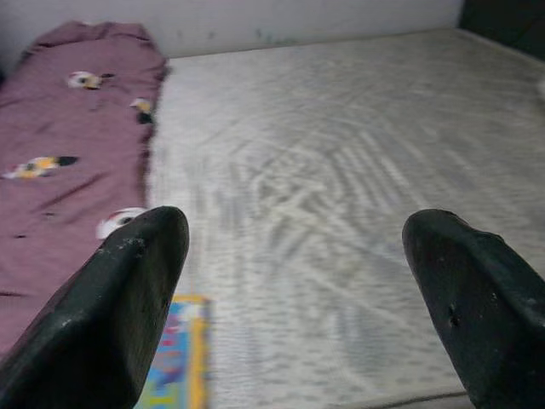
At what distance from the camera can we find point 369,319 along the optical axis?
0.445 metres

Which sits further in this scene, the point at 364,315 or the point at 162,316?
the point at 364,315

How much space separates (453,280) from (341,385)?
0.362 metres

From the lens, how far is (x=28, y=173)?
719mm

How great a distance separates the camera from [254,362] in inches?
16.22

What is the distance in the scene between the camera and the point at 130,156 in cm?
74.3

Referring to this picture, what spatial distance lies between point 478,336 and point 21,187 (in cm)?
81.8

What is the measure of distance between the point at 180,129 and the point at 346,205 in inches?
19.30

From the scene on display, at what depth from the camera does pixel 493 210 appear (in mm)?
590

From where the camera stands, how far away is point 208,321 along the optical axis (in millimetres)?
456

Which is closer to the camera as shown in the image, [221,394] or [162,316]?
[162,316]

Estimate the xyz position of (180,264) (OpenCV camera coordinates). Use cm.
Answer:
(-2.8, 1.7, 10.1)

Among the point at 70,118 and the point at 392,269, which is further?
the point at 70,118

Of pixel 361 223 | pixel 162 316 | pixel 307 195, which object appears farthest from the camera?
pixel 307 195

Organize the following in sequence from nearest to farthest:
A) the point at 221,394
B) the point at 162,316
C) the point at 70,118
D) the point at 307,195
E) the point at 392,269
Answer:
the point at 162,316 → the point at 221,394 → the point at 392,269 → the point at 307,195 → the point at 70,118

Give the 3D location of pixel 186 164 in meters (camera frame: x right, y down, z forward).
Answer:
(-0.194, -0.087, 0.752)

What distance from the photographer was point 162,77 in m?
1.145

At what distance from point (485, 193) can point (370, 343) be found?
0.385m

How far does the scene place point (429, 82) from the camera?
1.042 meters

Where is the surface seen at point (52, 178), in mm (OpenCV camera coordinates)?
(-454, -54, 698)

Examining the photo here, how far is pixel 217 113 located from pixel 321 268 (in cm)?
58.9

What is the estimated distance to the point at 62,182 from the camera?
0.679 m

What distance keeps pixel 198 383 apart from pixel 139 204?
0.352 meters
